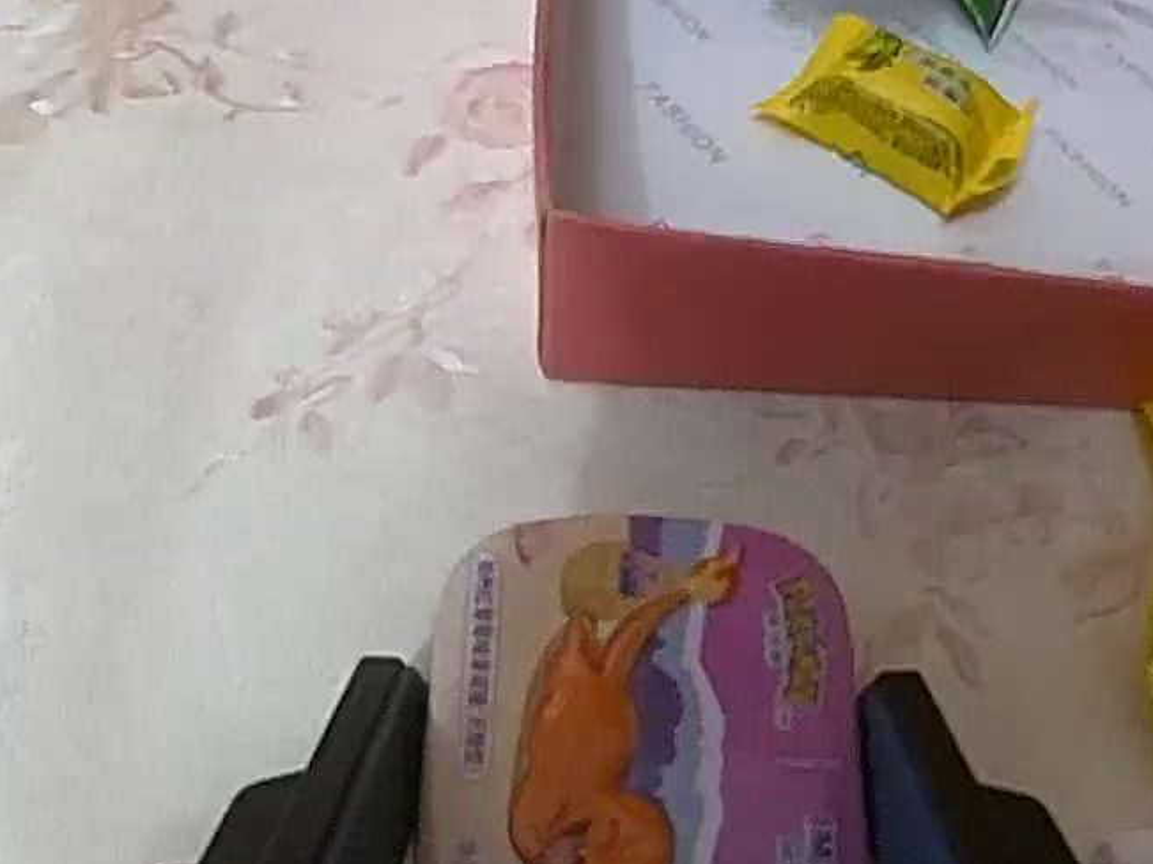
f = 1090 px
### Rotating the image by a half turn, which half holds the pink shallow box @ (1033, 339), right or left?
Left.

### Which vertical line of a 3x3 composition grid lies closer to the yellow candy @ (900, 112): left or right?
Right.

